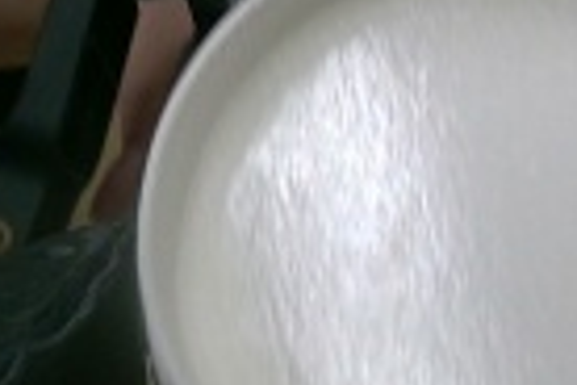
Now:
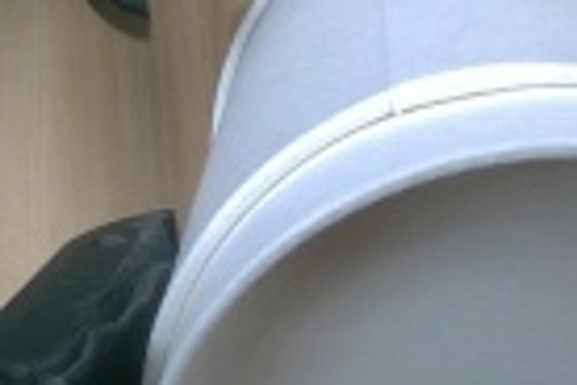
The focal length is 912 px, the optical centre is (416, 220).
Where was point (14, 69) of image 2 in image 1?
hidden
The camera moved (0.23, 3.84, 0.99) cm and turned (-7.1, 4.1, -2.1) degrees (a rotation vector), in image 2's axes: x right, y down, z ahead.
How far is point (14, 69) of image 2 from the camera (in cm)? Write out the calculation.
Match in image 1: hidden, so can't triangulate
Estimated depth: about 32.4 cm
